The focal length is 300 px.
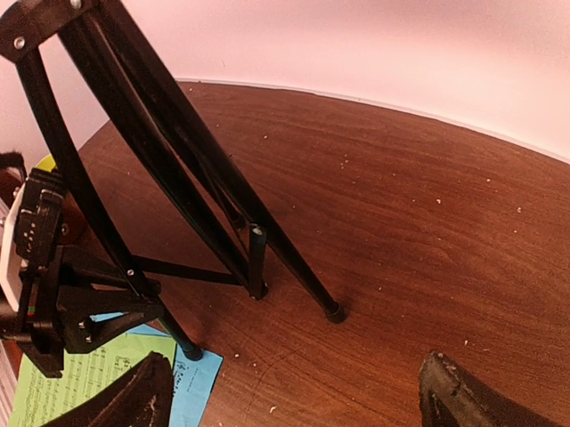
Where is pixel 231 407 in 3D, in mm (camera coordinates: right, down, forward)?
(-57, 192, 250)

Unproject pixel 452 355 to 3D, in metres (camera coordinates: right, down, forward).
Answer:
(0.156, 0.137, 0.237)

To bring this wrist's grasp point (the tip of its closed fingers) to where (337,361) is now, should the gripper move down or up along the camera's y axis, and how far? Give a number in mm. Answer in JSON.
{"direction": "down", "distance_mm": 88}

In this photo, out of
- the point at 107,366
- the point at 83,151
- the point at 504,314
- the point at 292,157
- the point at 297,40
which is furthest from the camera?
the point at 83,151

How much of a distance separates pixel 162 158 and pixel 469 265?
0.31 meters

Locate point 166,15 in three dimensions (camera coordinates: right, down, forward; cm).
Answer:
(-29.4, -46.9, 57.5)

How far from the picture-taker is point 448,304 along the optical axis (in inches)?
10.53

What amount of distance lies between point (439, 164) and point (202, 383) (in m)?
0.40

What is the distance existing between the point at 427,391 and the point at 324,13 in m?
0.51

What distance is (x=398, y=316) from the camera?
27.4 centimetres

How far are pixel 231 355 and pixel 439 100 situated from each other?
18.47 inches

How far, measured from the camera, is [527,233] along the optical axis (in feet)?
0.94

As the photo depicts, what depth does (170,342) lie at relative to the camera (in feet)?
0.98

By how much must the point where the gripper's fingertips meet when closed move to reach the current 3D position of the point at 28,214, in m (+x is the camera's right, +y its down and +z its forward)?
(-0.131, -0.053, 0.020)

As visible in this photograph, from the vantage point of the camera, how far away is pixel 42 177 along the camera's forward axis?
12.0 centimetres

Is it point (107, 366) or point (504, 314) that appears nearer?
point (504, 314)

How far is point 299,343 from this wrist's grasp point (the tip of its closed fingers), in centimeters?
20.2

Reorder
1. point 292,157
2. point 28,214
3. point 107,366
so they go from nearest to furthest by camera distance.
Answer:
point 28,214 → point 107,366 → point 292,157

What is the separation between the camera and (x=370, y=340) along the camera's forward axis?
26.6 centimetres

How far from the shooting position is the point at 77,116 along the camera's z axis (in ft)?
2.09

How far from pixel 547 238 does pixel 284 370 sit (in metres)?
0.34

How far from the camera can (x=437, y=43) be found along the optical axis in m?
0.35

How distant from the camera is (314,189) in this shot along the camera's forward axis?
15.39 inches

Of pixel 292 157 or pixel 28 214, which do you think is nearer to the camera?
pixel 28 214

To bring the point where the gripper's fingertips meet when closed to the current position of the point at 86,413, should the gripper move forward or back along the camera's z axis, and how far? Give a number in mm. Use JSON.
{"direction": "back", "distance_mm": 40}

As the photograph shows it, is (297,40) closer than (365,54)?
No

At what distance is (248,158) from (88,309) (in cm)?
33.2
